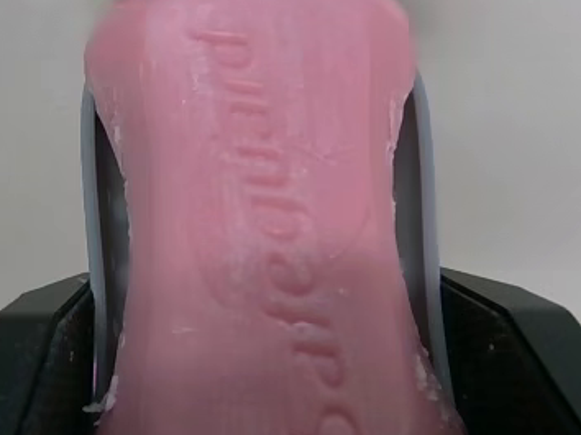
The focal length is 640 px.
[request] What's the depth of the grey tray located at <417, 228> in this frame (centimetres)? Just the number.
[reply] 10.1
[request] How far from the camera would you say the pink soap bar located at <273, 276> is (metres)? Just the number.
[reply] 0.073
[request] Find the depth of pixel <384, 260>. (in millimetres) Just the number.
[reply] 79
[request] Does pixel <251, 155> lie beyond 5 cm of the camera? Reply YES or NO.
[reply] YES
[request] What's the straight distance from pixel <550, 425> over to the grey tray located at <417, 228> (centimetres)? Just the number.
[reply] 4.0
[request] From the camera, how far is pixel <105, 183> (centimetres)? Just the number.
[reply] 9.1
